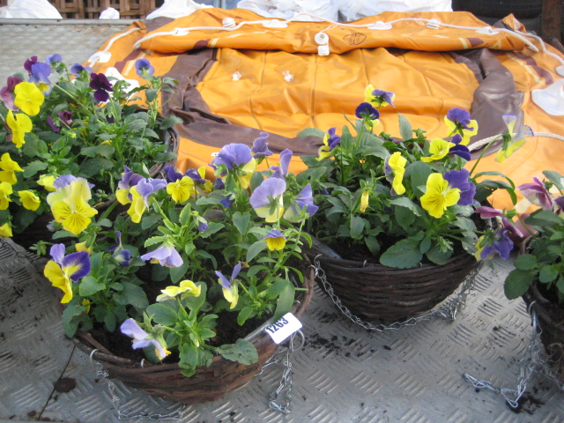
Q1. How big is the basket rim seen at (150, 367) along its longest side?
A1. Roughly 315 mm.

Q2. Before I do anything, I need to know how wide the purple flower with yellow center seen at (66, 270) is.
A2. Roughly 60 mm.

